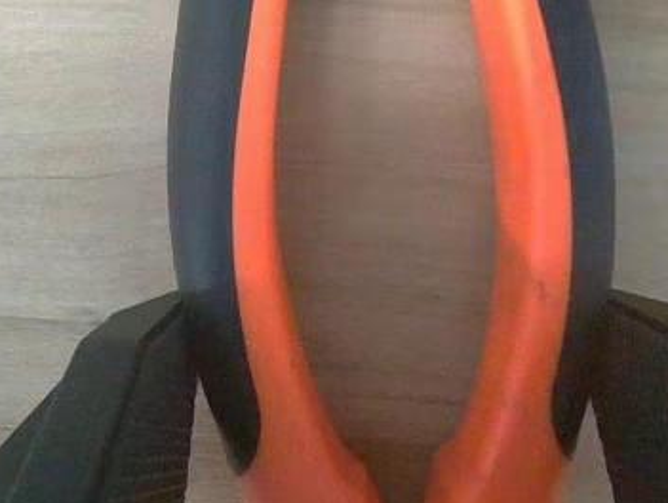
Estimate how far point (191, 362) lies from point (434, 385) in the physical scene. Measure in inches. Tell me briefly.

Around 1.4 inches.

dist point (653, 159) to point (10, 52) in inches? Tell me briefly.

About 3.7 inches.

What's the depth to point (434, 385) in inches? Tell me briefly.

Roughly 4.1 inches from the viewpoint.

Where along the depth axis is point (191, 362), counting from the camera in inches? Tell me briefly.

3.5 inches, roughly.

I need to know if point (10, 52) is closer than 8 inches to the camera.

yes

Can you tell how far point (550, 180) is from the camera in inches? Tell me briefly.

The camera is 3.5 inches from point (550, 180).

